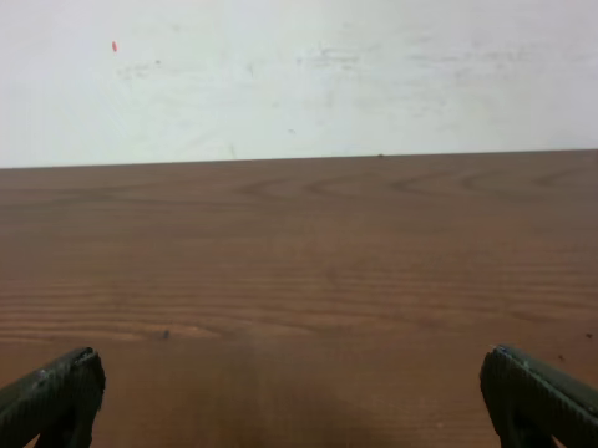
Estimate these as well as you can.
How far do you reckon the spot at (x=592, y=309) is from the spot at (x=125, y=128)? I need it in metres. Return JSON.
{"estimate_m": 0.592}
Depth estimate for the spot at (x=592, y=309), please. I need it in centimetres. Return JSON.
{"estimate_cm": 34.0}
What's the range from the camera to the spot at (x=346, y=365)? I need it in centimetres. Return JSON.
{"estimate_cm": 29.6}
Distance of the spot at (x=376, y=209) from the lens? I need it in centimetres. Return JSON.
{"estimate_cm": 48.4}
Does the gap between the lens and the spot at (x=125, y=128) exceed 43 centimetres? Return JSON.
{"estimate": true}
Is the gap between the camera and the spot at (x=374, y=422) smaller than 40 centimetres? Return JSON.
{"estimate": true}
